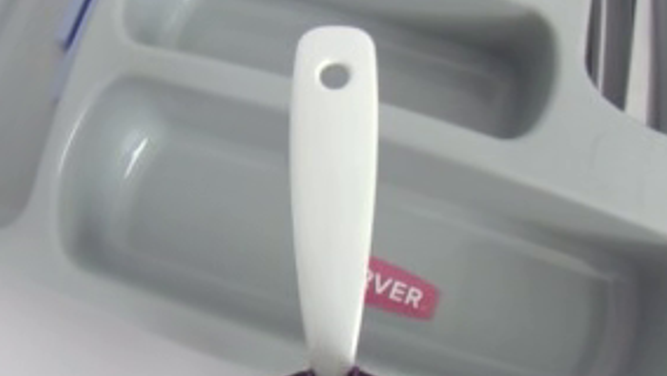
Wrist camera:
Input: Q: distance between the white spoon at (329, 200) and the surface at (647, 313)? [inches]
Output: Somewhere around 4.7 inches.
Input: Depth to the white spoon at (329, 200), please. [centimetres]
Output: Close to 9.5 centimetres.
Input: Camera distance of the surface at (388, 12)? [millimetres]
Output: Depth: 163 millimetres.
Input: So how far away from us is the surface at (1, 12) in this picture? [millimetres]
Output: It's 180 millimetres away.
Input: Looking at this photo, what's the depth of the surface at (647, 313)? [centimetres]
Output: It's roughly 14.7 centimetres from the lens.
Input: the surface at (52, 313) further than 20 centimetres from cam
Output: No
